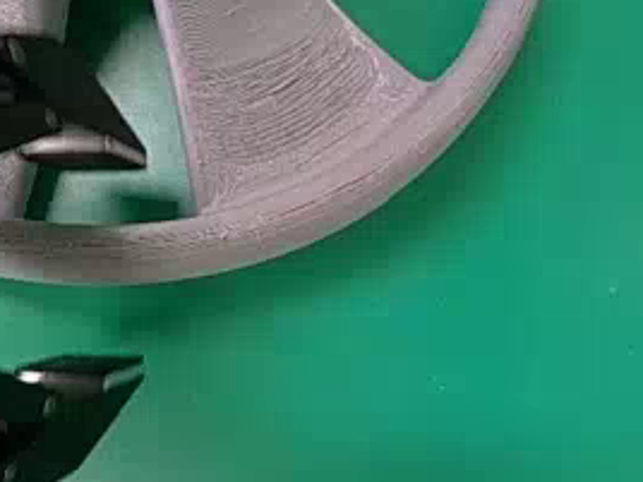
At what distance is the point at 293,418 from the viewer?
187 millimetres

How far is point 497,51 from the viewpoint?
0.587 feet

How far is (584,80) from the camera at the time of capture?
0.21 meters

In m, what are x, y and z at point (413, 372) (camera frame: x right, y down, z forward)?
(0.035, 0.050, 0.193)

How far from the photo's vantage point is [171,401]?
18.5 centimetres

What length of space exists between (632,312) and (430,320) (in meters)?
0.09

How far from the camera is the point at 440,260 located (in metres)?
0.20

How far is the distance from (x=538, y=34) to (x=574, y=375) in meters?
0.14

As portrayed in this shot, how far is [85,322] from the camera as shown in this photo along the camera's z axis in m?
0.18

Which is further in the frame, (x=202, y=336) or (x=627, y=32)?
(x=627, y=32)

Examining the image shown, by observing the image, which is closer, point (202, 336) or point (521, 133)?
point (202, 336)

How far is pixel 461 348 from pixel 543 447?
0.173 ft

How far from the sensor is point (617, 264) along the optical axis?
208 millimetres

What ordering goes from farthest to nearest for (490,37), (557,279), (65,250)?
(557,279) > (490,37) > (65,250)

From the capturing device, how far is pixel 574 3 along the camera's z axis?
0.715 feet

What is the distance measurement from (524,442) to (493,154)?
11.6cm

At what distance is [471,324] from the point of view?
198 millimetres

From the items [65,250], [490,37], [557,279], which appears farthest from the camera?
[557,279]

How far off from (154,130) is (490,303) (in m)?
0.14

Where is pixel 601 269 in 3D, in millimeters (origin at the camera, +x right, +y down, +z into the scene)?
(117, 12, 207)

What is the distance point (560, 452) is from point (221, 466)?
0.432 feet

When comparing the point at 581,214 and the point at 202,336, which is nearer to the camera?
the point at 202,336

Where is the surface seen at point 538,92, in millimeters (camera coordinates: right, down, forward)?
(90, -62, 211)
